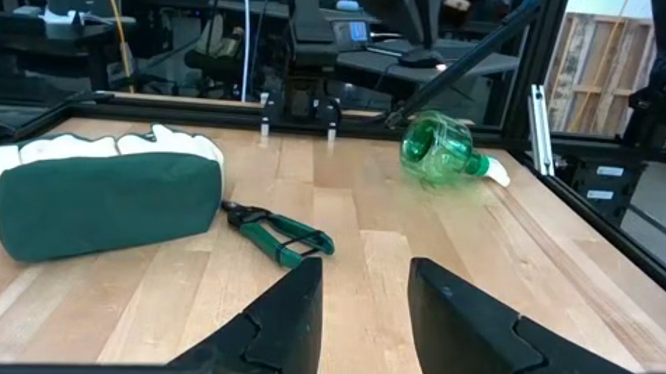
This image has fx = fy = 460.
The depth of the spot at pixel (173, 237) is four hundred twenty millimetres.
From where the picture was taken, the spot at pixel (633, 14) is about three thousand one hundred fifty-five millimetres away.
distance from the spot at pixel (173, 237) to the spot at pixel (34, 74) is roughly two thousand three hundred seventy millimetres
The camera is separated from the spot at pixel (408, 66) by one thousand eighty-three millimetres.
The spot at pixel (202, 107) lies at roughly seven hundred ninety-one millimetres from the camera.
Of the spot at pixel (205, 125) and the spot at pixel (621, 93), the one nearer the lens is the spot at pixel (205, 125).
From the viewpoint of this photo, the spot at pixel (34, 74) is two thousand two hundred fifty-seven millimetres away.
